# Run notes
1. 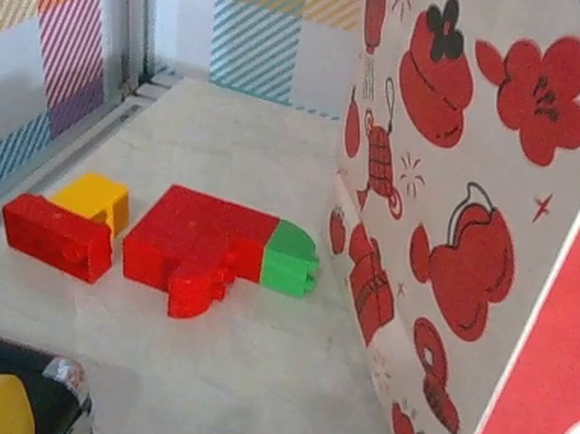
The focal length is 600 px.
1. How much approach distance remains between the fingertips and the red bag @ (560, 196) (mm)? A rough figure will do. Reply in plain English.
Close to 89 mm.
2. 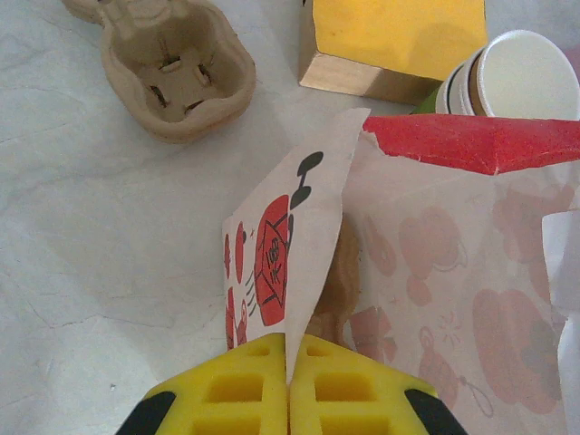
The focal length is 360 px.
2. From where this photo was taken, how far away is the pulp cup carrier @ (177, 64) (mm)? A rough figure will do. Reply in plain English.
It's 312 mm away.
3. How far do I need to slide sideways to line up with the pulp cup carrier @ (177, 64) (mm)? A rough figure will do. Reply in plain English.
Estimate: 95 mm left.
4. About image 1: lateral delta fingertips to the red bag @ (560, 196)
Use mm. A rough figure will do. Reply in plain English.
Maybe 70 mm right.
